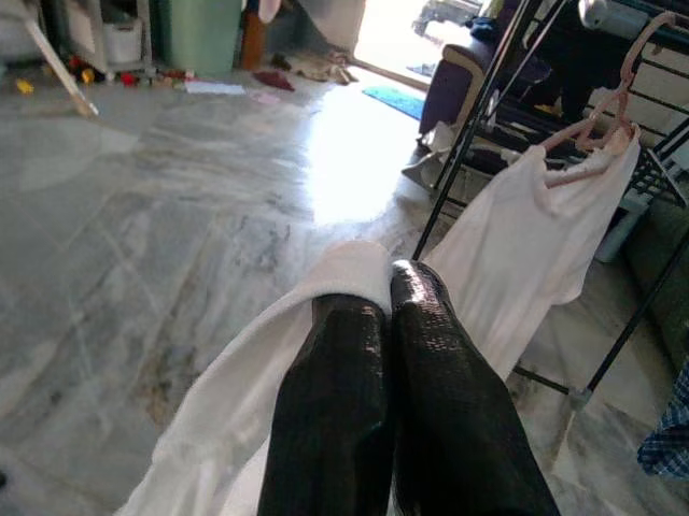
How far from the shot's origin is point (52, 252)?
3.335 ft

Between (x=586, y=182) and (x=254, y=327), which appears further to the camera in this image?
(x=586, y=182)

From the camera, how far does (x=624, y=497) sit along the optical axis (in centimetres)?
100.0

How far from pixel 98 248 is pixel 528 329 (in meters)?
0.99

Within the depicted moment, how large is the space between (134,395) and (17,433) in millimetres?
185

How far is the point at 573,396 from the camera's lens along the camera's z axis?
116.7cm

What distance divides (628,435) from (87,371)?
4.303 feet

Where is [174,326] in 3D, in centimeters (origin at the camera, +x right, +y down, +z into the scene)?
(-39.5, 15.7, 97.4)

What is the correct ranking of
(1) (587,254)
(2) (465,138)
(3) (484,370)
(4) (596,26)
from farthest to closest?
(2) (465,138)
(1) (587,254)
(4) (596,26)
(3) (484,370)

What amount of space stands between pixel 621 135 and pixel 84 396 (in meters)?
0.98

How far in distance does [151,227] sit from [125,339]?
368 mm

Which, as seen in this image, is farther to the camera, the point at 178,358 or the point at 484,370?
the point at 178,358

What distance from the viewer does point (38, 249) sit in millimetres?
1008

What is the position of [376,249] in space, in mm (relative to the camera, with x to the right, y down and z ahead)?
(6, -2, 93)

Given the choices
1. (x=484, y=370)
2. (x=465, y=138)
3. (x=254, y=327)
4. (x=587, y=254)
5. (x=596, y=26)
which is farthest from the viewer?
(x=465, y=138)

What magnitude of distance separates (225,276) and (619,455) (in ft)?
3.61

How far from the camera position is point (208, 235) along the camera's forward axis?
1.22 m

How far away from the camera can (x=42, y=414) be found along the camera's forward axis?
775 millimetres

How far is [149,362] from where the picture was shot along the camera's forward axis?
895 millimetres

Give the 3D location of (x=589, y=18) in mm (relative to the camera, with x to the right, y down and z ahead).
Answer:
(249, -248, 447)

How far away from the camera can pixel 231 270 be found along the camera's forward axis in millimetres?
1153

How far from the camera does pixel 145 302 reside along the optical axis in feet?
3.26

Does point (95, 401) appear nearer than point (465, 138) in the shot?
Yes
